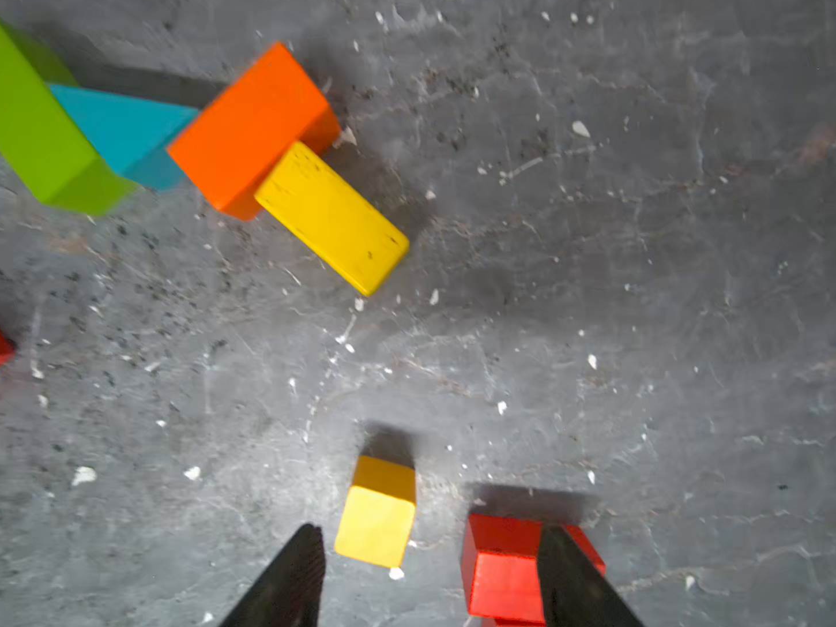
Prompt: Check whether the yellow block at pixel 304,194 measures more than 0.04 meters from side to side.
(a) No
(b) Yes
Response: a

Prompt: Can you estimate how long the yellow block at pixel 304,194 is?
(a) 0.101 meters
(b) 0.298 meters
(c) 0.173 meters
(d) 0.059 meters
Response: d

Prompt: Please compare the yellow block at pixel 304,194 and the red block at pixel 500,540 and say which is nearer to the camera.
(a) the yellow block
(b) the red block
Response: a

